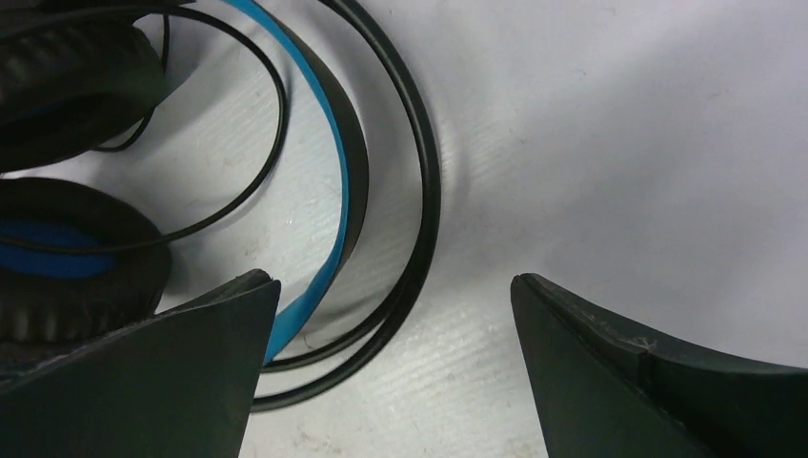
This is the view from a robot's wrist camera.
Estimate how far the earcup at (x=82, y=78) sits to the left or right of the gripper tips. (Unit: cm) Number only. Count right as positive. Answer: -10.9
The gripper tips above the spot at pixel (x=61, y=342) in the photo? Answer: yes
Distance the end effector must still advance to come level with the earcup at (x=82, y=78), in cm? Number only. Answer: 5.1
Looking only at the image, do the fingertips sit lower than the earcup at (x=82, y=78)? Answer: yes
